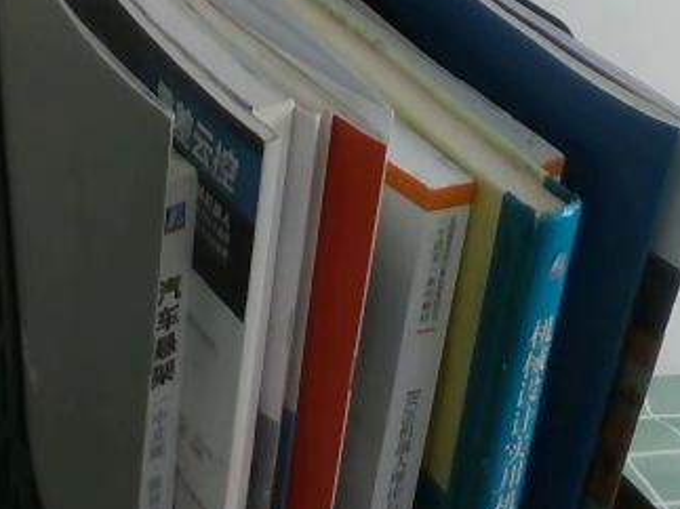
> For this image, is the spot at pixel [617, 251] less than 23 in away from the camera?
Yes.
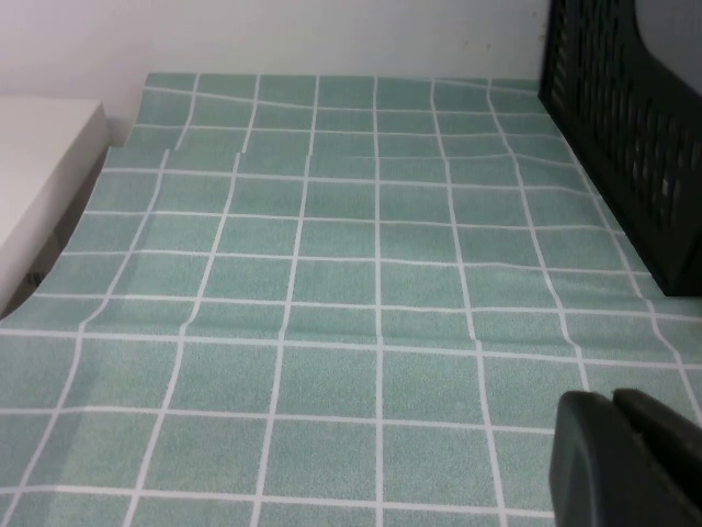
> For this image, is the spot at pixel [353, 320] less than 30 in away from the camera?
Yes.
